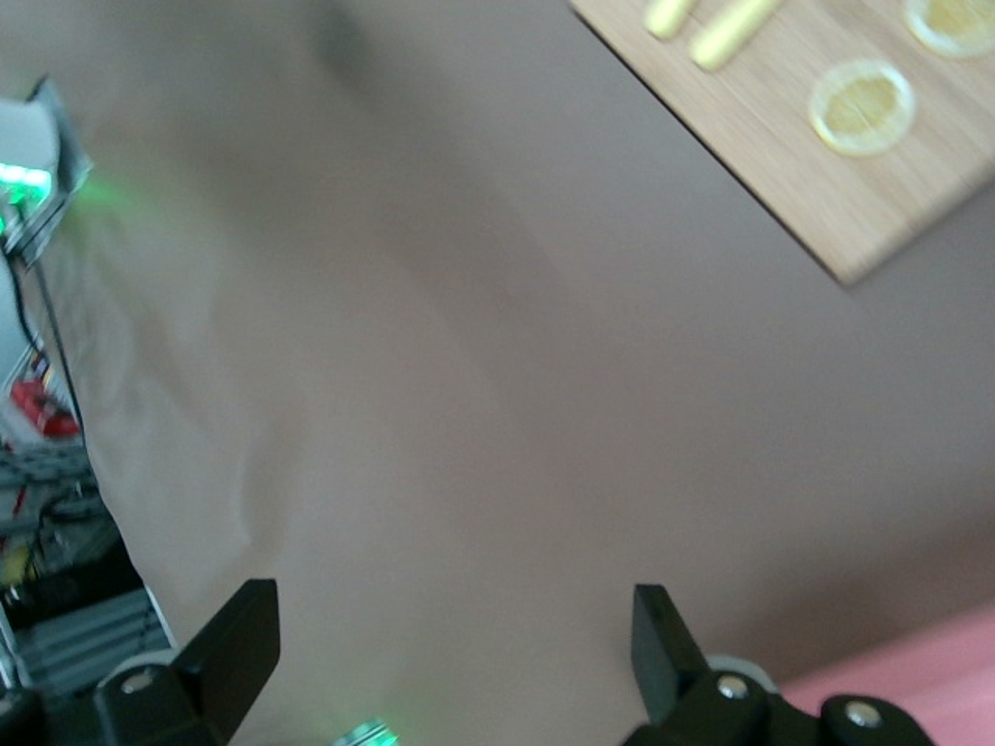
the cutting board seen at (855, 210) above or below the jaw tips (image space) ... above
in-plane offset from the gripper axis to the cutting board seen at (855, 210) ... right by 26.1 centimeters, up by 14.5 centimeters
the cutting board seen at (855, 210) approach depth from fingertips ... 26.9 centimeters
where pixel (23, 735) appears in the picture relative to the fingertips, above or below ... below
